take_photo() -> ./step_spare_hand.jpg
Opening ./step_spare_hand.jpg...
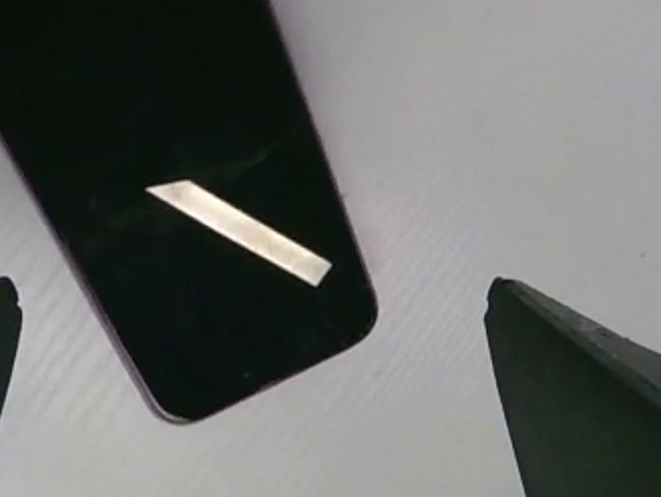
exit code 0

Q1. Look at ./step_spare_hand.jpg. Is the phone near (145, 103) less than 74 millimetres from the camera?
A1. no

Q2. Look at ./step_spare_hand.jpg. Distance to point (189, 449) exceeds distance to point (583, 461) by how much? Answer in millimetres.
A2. 131 millimetres

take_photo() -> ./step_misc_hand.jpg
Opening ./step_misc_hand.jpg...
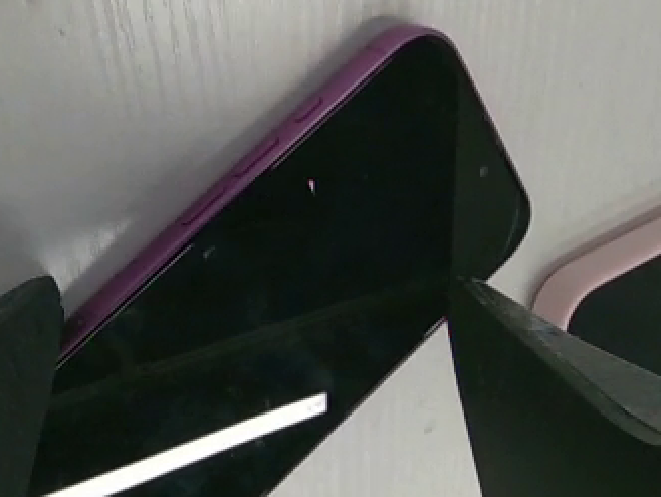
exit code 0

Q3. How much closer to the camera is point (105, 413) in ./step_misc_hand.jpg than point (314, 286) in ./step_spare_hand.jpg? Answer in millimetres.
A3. 60 millimetres

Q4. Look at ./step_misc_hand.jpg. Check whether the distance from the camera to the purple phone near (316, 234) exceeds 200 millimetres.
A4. no

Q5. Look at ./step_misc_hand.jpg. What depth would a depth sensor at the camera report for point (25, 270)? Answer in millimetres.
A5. 142 millimetres

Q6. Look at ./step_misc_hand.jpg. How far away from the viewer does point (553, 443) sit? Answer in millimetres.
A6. 102 millimetres

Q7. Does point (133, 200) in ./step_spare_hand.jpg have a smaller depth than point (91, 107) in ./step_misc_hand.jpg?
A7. no

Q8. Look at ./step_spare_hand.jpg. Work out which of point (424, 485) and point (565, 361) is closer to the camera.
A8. point (565, 361)

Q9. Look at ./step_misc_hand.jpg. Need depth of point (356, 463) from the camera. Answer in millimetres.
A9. 218 millimetres

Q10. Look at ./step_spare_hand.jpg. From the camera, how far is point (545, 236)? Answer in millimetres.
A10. 250 millimetres

